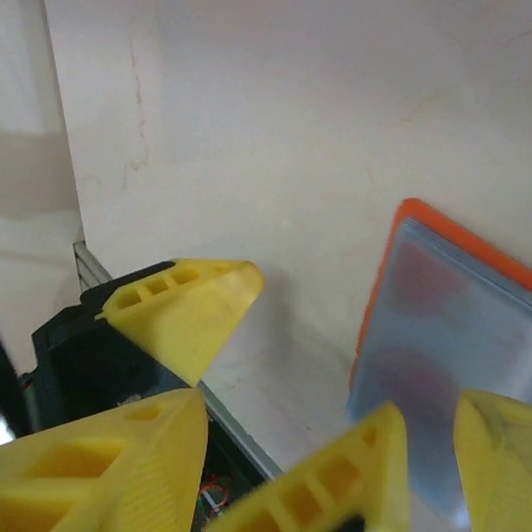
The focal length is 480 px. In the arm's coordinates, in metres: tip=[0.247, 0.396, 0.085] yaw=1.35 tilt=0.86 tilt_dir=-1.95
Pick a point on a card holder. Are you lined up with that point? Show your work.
Card holder: pixel (472, 314)
Going straight down, the gripper lands at: (506, 308)
Offset right in the image ≈ -0.010 m
Offset up in the image ≈ -0.006 m
Image right, in the arm's axes = (cos(yaw), sin(yaw)) = (cos(1.35), sin(1.35)) = (0.219, 0.976)
Image up, in the arm's axes = (-sin(yaw), cos(yaw)) = (-0.976, 0.219)
Move = offset right * image right + offset up * image up = -0.010 * (0.219, 0.976) + (-0.006) * (-0.976, 0.219) = (0.004, -0.011) m
Target = tip + move = (0.247, 0.396) + (0.004, -0.011) = (0.251, 0.385) m
Length of the move = sqrt(0.004^2 + (-0.011)^2) = 0.012 m
Lined up (within 0.02 m)? 0.012 < 0.02, so yes
